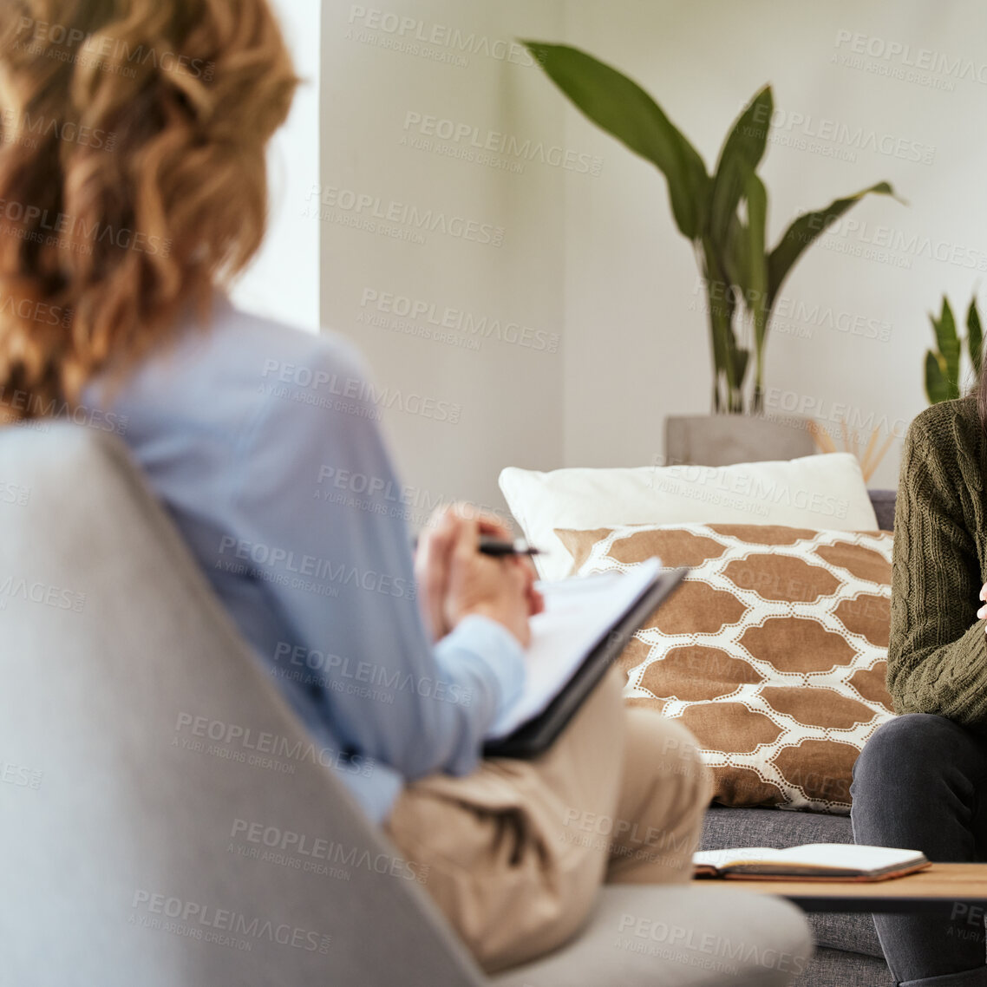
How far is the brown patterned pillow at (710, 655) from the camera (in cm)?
331.7
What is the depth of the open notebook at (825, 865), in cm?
266.4
